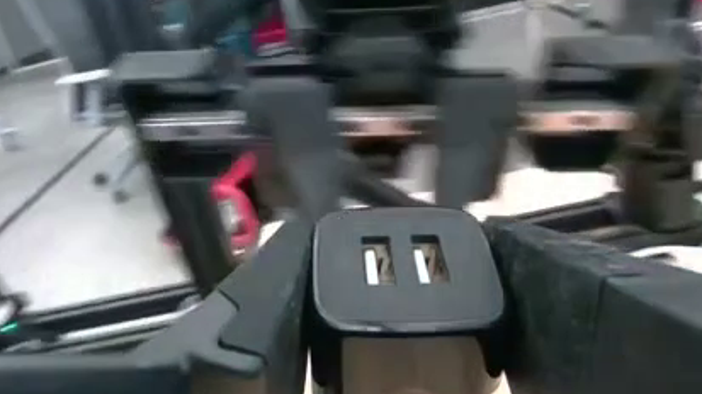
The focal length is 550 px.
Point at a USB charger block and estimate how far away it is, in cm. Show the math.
Position in the image: (407, 279)
Edge pixels: (318, 328), (502, 328)
Span in the image = 502 - 318 = 184 px
Real span: about 2.9 cm
Distance from the camera = focal length * real span / span in the image = 550 * 2.9 / 184 = 8.7 cm
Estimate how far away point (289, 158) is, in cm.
17.9
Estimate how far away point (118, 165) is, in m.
3.161
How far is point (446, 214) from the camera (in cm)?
10.5
